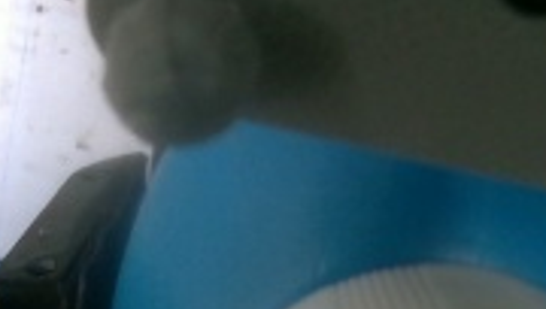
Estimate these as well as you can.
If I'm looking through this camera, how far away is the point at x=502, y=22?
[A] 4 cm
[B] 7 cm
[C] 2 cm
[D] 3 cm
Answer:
A
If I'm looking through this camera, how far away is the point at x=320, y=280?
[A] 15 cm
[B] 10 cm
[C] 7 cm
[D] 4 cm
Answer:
C
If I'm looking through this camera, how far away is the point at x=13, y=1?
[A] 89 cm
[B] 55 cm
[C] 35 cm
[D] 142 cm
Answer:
C
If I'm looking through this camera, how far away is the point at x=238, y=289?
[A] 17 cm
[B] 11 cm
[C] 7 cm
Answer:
C
